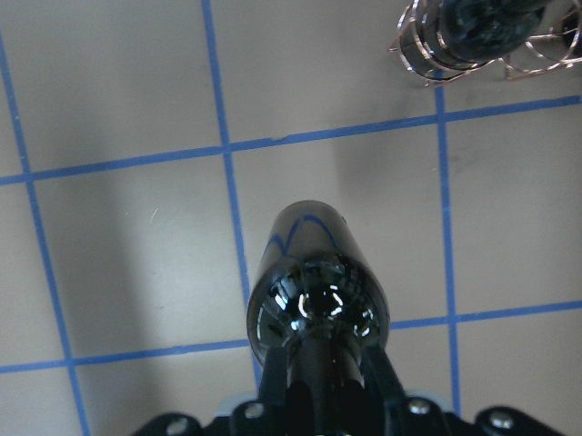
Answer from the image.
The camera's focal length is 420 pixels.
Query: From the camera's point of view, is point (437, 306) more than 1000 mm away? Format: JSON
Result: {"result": false}
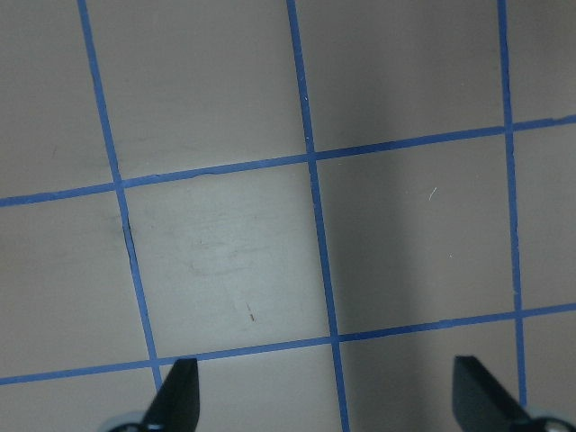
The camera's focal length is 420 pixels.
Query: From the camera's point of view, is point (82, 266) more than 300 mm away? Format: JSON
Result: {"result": true}
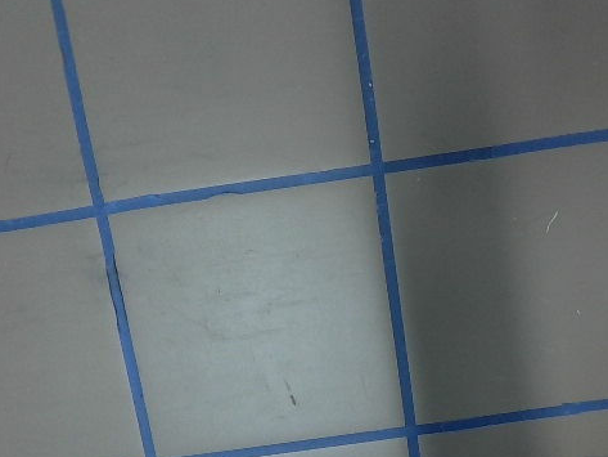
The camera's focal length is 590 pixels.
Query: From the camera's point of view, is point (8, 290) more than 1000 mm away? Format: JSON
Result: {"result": false}
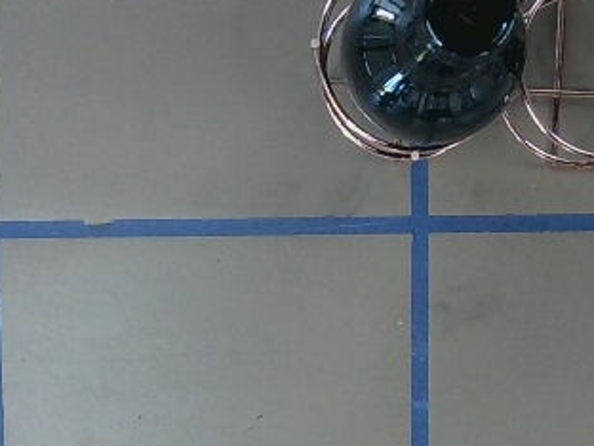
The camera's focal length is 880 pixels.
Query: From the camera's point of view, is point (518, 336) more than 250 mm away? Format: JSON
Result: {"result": true}
